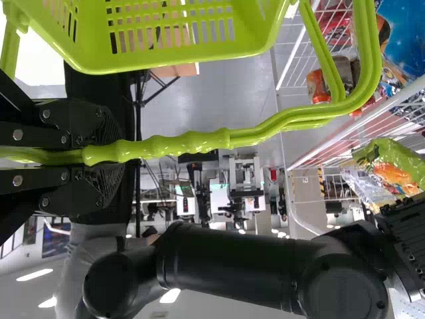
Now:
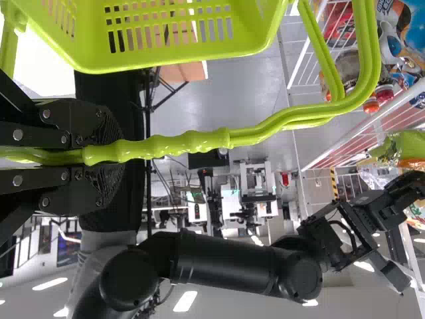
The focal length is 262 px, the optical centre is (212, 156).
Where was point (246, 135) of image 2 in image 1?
moved
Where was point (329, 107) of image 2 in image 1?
moved
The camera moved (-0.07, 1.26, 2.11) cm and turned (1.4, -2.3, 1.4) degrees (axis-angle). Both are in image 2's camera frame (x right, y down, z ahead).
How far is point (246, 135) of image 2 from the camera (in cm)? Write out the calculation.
In image 1: it moved, so can't triangulate
Depth: about 17.2 cm
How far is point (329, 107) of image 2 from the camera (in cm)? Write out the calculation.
In image 1: it moved, so can't triangulate
Depth: about 17.2 cm
